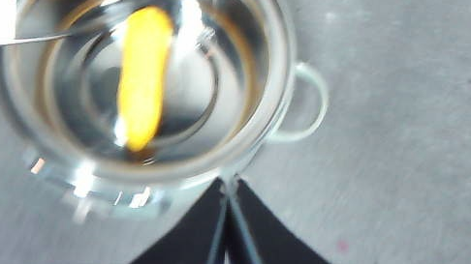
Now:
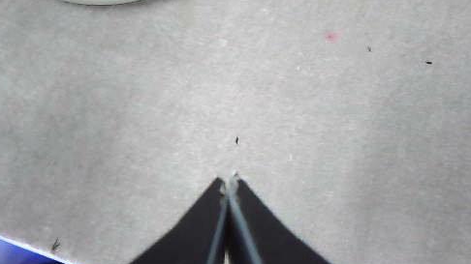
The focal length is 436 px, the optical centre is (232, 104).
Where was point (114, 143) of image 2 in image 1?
out of view
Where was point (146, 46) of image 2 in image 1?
hidden
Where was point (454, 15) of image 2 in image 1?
[448, 236]
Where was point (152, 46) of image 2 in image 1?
hidden
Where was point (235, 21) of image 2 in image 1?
hidden
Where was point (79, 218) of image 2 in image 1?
out of view
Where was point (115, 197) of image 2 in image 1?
out of view
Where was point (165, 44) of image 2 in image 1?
hidden
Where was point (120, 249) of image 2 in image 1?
out of view
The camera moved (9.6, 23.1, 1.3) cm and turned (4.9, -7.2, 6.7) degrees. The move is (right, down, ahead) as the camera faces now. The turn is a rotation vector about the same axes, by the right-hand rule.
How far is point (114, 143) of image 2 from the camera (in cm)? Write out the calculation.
In image 1: out of view, so can't triangulate
Depth ≈ 37.0 cm
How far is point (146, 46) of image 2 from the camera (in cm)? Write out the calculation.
In image 1: hidden, so can't triangulate
Depth ≈ 40.5 cm
